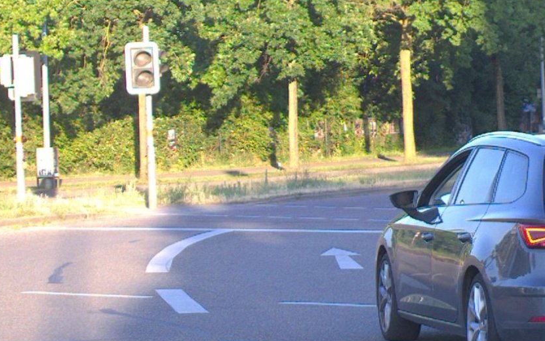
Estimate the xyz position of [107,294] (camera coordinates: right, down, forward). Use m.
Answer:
(-1.49, 1.11, 20.38)

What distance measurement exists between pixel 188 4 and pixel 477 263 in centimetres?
5571

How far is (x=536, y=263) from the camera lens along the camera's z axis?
12036 mm

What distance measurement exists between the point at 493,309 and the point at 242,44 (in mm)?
66422

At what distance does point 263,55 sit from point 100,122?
245 inches

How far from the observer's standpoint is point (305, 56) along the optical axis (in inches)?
3089

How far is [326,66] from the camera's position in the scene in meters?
78.5

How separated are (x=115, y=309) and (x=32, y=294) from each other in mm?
1864

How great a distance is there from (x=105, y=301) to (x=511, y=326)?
7341mm

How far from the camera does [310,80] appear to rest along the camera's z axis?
3129 inches

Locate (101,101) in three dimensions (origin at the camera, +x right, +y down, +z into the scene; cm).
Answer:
(-577, -232, 7599)

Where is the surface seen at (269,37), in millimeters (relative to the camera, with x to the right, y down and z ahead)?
(-92, -4468, 76212)

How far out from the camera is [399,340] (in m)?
15.6

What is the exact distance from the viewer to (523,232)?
1224cm

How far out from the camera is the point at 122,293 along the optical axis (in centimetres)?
2040

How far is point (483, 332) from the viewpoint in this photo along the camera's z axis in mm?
13163

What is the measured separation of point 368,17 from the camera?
78.9 meters
